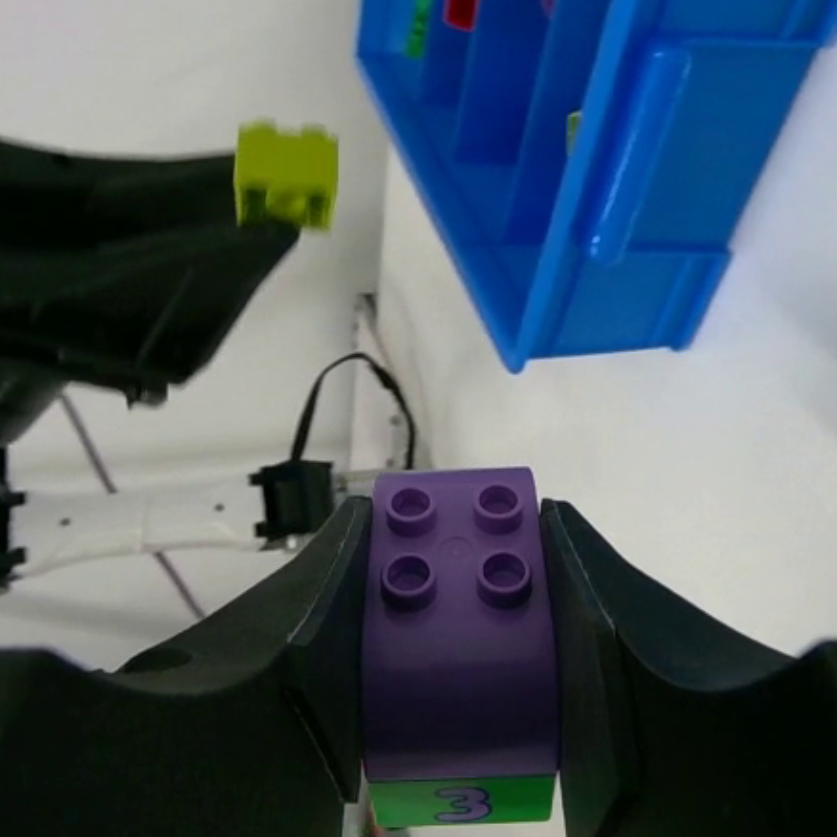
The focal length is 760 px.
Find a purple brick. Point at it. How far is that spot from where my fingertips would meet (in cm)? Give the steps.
Where the fingertips would meet: at (460, 514), depth ~ 14.9 cm
Purple brick: at (457, 625), depth ~ 11.9 cm
Ahead = object depth - fingertip depth = 11.9 - 14.9 = -3.0 cm
Right of the fingertips ~ 0.0 cm
Down from the fingertips ~ 1.3 cm
Straight-line distance = sqrt(ahead**2 + right**2 + down**2) = sqrt((-3.0)**2 + 0.0**2 + 1.3**2) = 3.3 cm
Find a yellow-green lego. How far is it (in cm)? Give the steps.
Pixel: (283, 167)
Edges: (236, 175), (337, 175)
Span in the image = 337 - 236 = 101 px
Actual span ~ 3.1 cm
Distance = focal length * actual span / span in the image = 760 * 3.1 / 101 = 23.3 cm
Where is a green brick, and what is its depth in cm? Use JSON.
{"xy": [467, 801], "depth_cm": 12.6}
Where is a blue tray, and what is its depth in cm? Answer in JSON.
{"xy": [683, 41], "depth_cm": 22.4}
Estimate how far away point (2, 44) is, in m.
0.71
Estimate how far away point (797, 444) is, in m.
0.28
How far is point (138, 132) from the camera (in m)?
0.79
